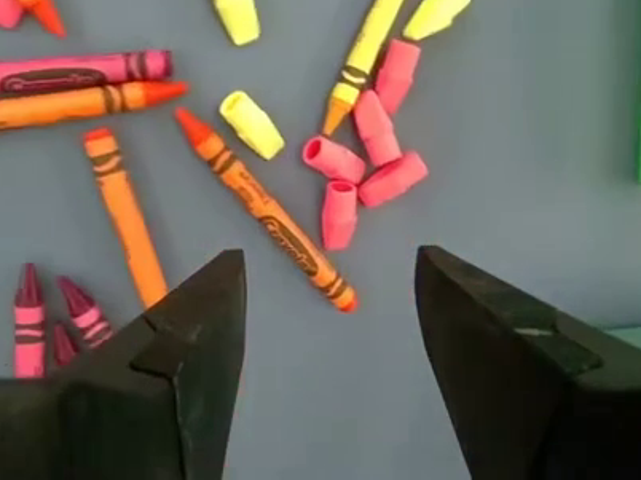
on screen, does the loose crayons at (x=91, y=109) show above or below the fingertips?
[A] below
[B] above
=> [B]
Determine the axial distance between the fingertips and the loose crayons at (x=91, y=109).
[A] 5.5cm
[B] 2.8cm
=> [A]
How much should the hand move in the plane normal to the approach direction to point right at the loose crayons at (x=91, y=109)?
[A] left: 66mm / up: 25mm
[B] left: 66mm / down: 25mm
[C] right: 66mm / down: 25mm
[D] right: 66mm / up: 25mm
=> [A]
